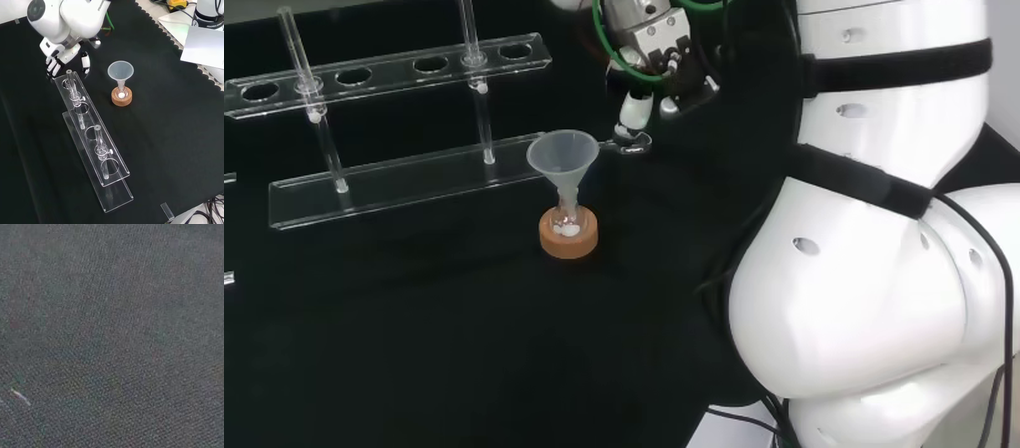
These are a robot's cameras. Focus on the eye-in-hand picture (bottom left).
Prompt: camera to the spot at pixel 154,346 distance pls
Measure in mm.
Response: 176 mm

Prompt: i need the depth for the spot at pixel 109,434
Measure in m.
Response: 0.168 m

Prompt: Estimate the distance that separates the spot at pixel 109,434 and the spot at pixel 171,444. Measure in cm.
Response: 1.5 cm

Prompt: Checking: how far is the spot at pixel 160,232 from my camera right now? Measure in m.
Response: 0.187 m

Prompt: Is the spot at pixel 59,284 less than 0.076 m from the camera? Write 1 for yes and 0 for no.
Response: 0

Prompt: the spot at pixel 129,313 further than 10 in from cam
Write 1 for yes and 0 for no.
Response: 0

